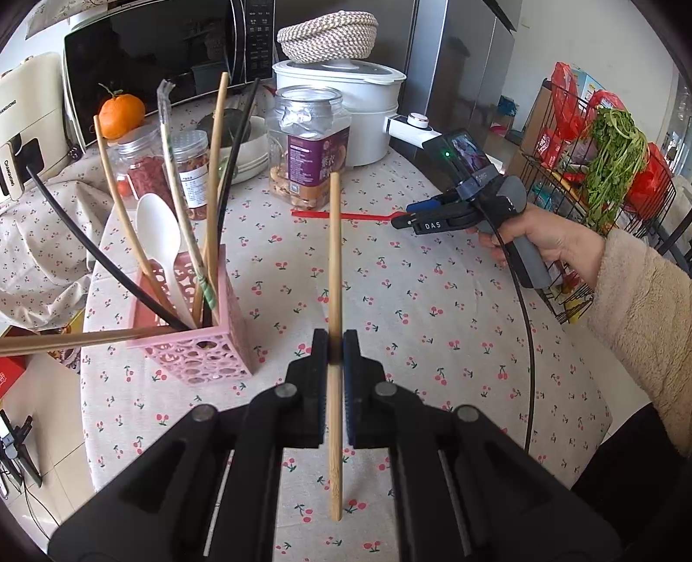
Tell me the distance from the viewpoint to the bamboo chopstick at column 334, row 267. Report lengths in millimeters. 135
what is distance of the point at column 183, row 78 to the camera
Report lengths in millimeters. 334
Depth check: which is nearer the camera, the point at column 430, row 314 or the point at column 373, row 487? point at column 373, row 487
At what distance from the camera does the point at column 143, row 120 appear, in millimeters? 271
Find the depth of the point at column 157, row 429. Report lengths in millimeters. 171
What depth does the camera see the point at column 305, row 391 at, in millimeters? 79
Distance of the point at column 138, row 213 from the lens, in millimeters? 146
